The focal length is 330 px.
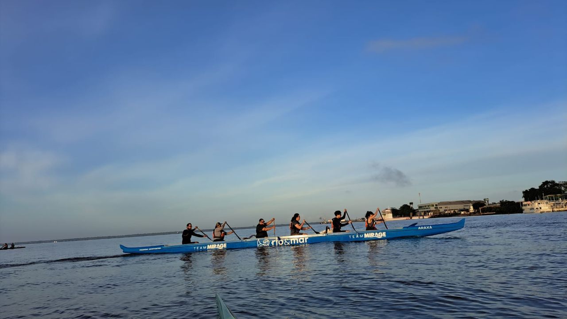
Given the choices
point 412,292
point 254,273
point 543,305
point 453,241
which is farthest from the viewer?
point 453,241

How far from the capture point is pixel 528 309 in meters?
6.98

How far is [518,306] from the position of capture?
7203 mm

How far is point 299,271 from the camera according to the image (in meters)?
13.4

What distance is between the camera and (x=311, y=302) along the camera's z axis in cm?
849

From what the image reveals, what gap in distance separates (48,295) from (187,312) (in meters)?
7.83

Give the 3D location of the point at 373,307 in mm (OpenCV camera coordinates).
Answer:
(2098, 3466, 7750)

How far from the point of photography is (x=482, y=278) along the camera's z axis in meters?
10.2

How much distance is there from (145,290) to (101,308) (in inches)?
87.2

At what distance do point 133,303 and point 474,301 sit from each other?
30.8 ft

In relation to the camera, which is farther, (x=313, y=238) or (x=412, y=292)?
(x=313, y=238)

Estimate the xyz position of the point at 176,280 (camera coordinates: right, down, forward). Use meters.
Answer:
(-4.41, 4.98, 13.61)

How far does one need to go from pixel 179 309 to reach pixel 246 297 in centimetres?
187

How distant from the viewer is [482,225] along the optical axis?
43.8 metres

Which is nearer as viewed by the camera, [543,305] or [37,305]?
[543,305]

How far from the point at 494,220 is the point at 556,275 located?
6064 cm

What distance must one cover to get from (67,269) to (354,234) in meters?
19.2

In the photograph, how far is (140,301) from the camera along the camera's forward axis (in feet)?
33.7

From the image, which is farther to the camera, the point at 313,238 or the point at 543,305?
the point at 313,238

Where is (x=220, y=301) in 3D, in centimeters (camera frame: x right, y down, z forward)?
(-108, 242, 565)

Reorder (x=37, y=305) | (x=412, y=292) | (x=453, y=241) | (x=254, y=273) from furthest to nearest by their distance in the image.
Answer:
(x=453, y=241)
(x=254, y=273)
(x=37, y=305)
(x=412, y=292)

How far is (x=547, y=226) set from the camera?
104 ft

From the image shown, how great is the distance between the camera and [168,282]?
13.3 metres
